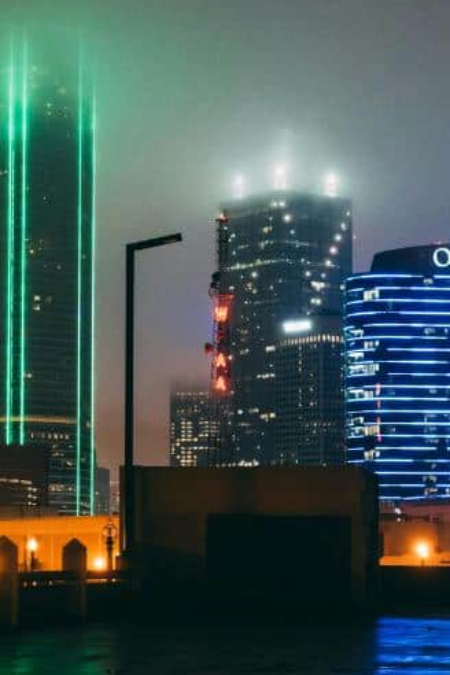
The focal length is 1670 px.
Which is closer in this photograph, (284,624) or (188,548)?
(284,624)

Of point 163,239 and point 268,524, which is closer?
point 163,239

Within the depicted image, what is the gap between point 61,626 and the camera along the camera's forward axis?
49.3 m

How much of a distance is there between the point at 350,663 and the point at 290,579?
29905mm

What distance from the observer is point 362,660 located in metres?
35.1

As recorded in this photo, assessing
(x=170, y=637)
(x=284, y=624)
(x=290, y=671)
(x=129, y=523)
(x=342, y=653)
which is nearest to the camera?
(x=290, y=671)

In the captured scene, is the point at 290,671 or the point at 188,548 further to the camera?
the point at 188,548

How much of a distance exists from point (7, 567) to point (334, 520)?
20.5 meters

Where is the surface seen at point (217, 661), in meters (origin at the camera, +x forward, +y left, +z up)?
(34.49, 0.16, -6.77)

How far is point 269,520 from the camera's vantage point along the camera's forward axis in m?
63.6

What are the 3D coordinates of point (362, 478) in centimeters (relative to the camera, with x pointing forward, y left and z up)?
(6493, -539, -551)

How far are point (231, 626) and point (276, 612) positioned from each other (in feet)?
32.9

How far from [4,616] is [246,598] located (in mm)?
17053

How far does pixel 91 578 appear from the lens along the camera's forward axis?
187ft

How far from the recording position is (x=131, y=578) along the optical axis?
57.0 m

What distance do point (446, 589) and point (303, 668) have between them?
3662 cm

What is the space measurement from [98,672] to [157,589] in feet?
101

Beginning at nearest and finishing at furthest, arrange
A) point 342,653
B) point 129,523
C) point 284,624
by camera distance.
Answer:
point 342,653
point 284,624
point 129,523

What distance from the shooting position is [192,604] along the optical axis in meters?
60.1

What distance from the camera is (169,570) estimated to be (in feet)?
207

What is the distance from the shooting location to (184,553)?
6287cm

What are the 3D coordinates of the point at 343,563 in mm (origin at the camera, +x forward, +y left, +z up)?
(64040, -4587, -8727)

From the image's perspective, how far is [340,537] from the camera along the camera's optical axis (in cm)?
6415
